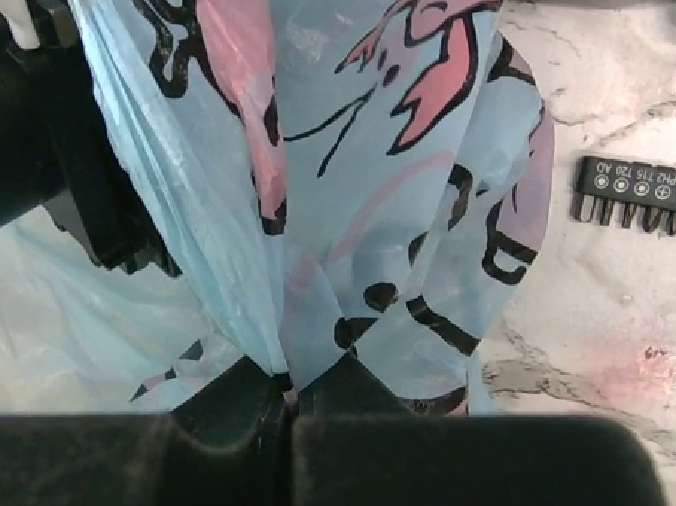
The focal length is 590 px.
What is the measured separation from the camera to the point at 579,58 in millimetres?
216

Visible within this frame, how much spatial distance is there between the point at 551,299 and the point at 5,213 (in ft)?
0.62

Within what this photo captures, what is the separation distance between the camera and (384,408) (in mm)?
83

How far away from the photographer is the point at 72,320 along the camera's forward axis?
1.003 feet

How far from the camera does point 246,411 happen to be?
0.271ft

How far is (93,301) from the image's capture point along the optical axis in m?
0.30

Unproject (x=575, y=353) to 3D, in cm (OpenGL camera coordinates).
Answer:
(9.2, -3.9, -22.9)

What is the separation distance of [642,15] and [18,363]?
0.34 metres

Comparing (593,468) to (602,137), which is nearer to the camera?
(593,468)

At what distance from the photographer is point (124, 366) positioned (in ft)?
0.98

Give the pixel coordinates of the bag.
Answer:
[343, 103]

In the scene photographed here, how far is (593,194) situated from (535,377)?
7.6 cm

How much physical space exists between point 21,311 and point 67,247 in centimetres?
5.1

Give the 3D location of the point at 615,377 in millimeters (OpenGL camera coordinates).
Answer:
(107, -48, -225)

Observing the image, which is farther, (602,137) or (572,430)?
(602,137)

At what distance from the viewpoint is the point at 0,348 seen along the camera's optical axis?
0.32 metres

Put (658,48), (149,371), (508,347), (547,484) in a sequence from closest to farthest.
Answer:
(547,484)
(658,48)
(508,347)
(149,371)

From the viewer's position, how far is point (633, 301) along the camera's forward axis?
220 mm
